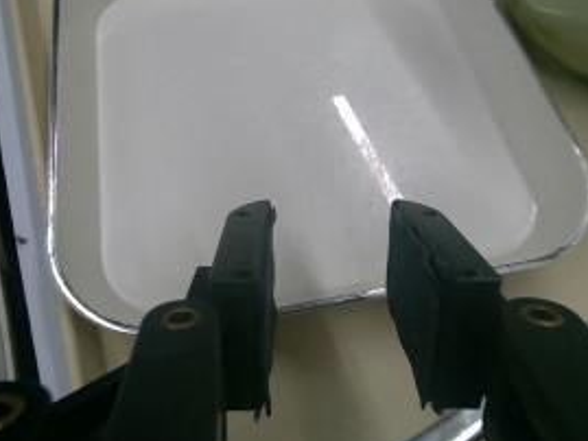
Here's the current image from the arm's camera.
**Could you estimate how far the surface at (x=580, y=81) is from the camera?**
Approx. 175 mm.

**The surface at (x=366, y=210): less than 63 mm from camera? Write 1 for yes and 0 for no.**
0

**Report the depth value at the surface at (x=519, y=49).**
Approx. 176 mm.

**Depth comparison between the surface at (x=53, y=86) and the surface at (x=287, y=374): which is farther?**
The surface at (x=53, y=86).

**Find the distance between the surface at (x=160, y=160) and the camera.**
Approx. 154 mm.

